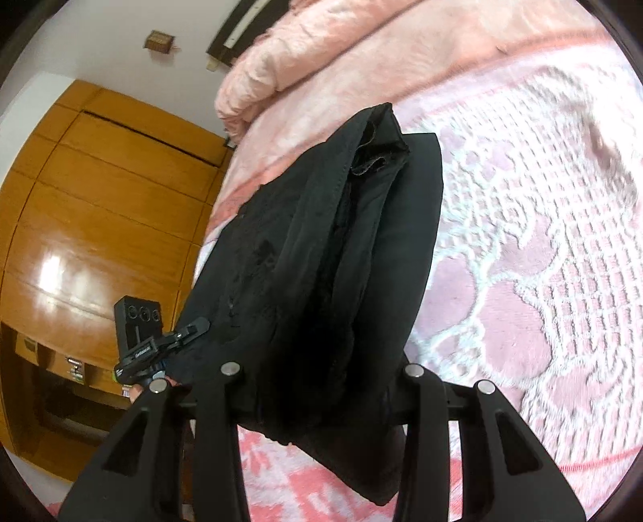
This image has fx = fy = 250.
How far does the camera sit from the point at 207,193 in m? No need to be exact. 2.1 m
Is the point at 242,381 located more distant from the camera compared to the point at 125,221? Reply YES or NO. NO
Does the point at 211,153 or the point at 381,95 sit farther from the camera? the point at 211,153
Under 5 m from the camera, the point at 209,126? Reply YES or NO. YES
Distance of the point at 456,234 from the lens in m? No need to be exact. 0.2 m
